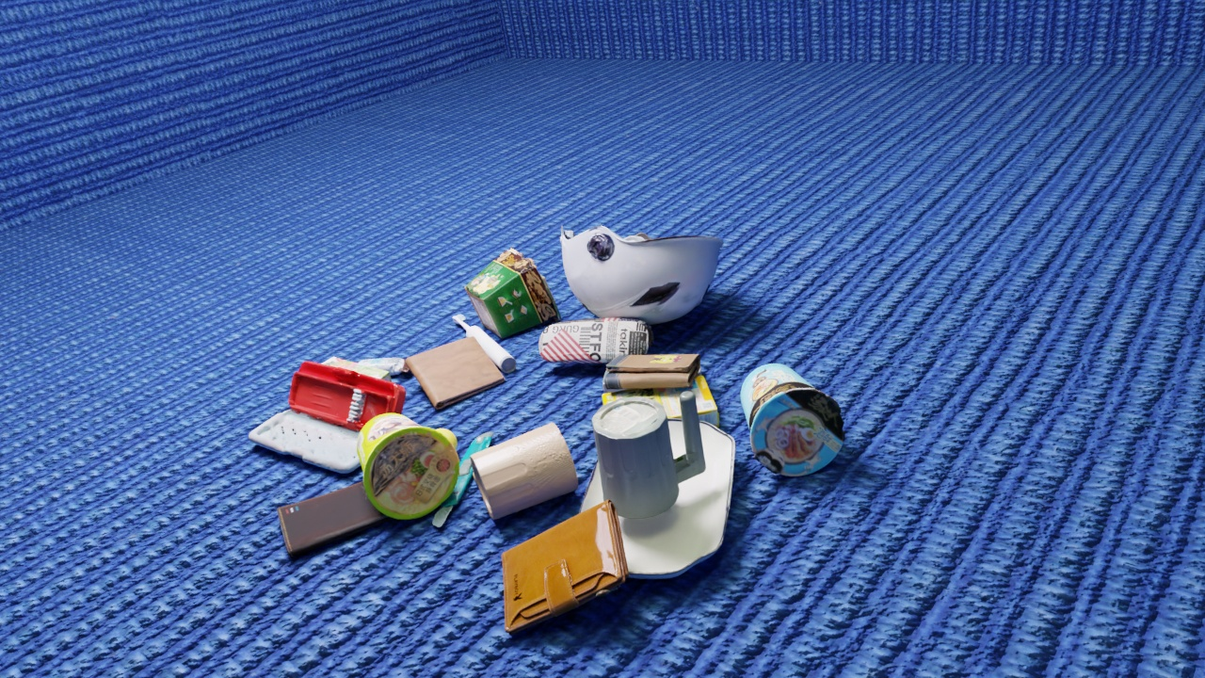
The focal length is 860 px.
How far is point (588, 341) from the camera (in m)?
1.233
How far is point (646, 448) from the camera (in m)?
0.880
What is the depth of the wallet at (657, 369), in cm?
114.9
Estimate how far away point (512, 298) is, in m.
1.355
